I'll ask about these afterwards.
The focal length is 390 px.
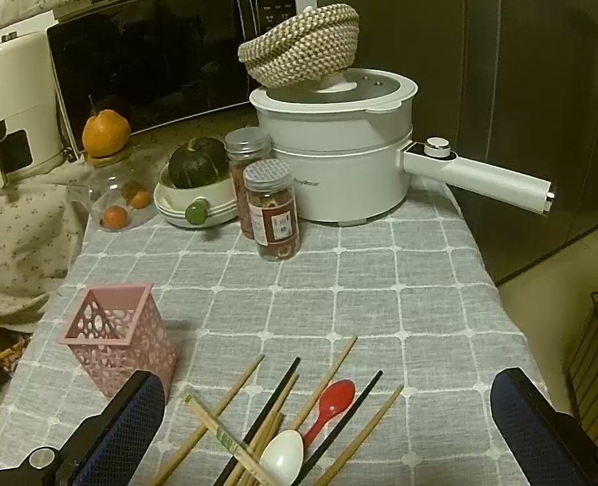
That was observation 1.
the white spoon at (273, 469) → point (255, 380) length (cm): 10.6
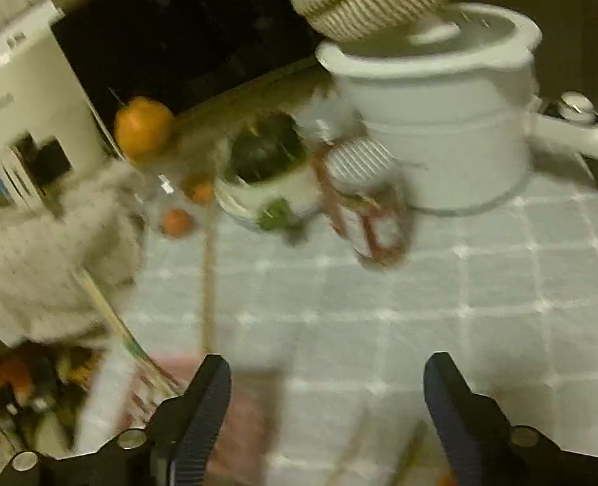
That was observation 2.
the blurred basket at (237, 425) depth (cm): 26.5
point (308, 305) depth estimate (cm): 38.4
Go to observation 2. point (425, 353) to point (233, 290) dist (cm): 22.2
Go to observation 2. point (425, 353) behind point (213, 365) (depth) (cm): 19.6
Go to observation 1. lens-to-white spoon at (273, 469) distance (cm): 26.6
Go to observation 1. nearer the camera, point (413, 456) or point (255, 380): point (413, 456)
